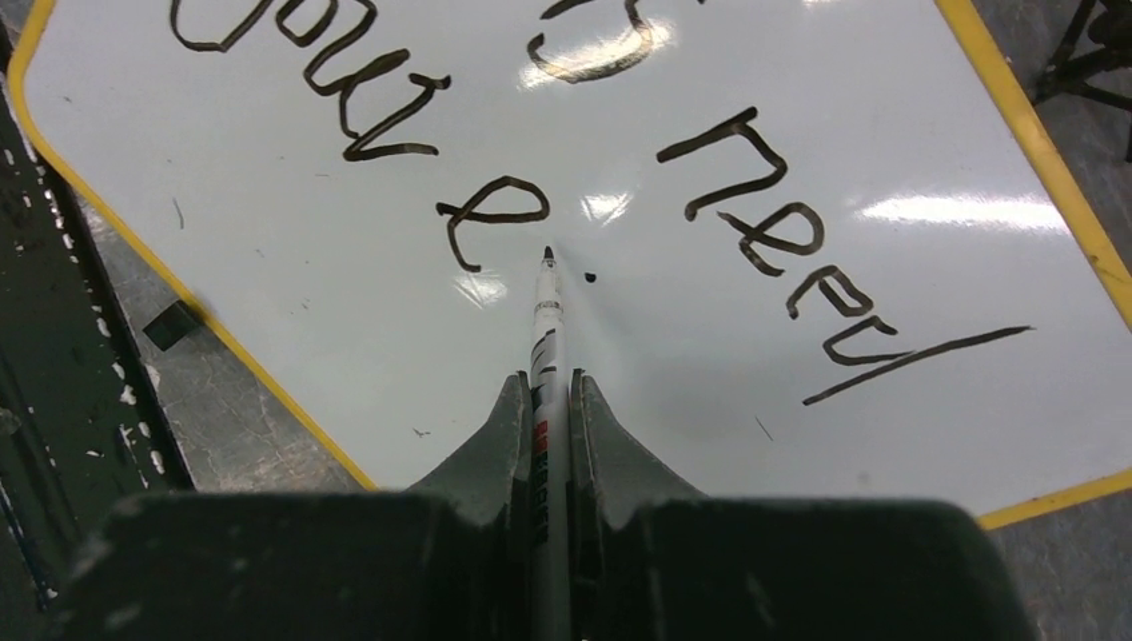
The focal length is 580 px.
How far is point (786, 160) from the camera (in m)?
0.168
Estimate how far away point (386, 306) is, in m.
0.226
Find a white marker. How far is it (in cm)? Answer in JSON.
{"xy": [547, 354], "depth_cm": 14.4}
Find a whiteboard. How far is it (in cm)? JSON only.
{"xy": [846, 330], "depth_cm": 18.4}
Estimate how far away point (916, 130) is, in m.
0.156
